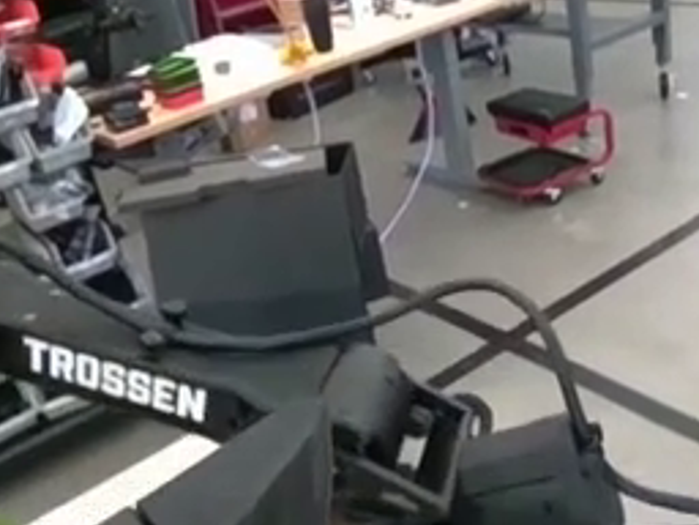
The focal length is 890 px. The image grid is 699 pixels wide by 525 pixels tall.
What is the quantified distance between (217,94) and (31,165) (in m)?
0.59

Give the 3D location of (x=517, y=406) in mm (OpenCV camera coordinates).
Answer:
(434, 368, 2234)

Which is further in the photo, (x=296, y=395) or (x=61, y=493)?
(x=61, y=493)

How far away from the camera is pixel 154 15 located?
10.194 ft

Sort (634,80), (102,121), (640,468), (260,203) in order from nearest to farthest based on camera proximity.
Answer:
1. (640,468)
2. (260,203)
3. (102,121)
4. (634,80)

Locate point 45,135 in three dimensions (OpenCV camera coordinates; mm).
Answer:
(-733, -307, 2232)

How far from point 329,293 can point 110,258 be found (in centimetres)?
60.0

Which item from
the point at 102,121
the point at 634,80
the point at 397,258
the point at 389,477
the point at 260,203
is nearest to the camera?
the point at 389,477

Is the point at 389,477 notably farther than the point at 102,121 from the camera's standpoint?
No

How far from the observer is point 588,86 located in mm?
3638

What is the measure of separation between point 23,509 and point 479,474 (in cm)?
204.0

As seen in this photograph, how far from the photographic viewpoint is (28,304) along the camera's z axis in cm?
44.5

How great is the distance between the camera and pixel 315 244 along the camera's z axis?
217.2cm

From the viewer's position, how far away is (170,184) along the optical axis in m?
2.25

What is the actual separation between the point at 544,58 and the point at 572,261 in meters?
1.92

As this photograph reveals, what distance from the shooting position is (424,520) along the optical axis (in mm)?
415

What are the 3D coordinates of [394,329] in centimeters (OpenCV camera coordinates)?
(14.3, 20.5, 269.7)

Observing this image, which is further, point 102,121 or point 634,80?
point 634,80

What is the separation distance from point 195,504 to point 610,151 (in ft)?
11.50

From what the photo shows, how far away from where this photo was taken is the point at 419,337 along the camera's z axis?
263.5cm

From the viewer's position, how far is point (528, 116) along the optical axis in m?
3.31

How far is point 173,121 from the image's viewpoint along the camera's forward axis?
2.42m

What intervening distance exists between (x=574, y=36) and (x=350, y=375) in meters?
3.37
